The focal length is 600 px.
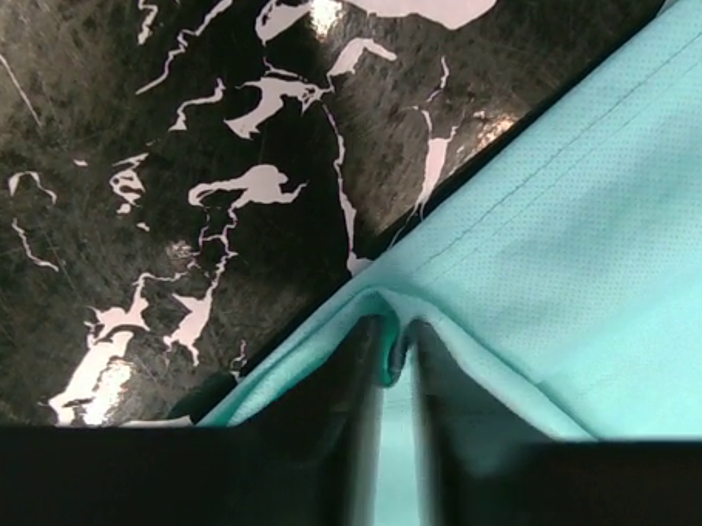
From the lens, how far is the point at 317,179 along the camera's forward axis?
0.437 feet

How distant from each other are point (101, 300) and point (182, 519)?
0.114 meters

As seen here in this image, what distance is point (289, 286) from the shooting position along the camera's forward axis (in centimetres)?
14.8

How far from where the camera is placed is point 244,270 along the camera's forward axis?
14.2cm

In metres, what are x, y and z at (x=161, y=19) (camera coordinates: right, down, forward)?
(-0.033, -0.043, 0.109)

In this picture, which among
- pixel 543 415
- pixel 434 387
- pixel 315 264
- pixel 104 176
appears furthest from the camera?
pixel 543 415

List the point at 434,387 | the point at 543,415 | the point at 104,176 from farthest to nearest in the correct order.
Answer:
the point at 543,415 > the point at 104,176 > the point at 434,387

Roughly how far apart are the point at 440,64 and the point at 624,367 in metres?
0.126

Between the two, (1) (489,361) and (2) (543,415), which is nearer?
(1) (489,361)

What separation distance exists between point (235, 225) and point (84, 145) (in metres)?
0.033

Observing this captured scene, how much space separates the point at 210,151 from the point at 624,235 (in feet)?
0.343

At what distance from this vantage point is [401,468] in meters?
0.189

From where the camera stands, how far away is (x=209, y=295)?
0.472 ft

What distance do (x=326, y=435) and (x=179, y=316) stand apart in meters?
0.076

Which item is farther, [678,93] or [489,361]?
[489,361]

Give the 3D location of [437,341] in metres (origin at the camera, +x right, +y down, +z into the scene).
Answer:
(0.018, 0.017, 0.127)

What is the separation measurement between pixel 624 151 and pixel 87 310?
131mm

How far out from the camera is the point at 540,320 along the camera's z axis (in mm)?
163

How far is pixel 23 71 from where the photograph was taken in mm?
109

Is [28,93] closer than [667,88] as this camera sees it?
Yes

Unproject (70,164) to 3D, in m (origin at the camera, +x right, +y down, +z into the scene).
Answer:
(-0.054, -0.019, 0.120)

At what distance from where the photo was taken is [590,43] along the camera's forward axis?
12.9 cm

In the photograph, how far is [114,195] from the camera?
0.125 meters
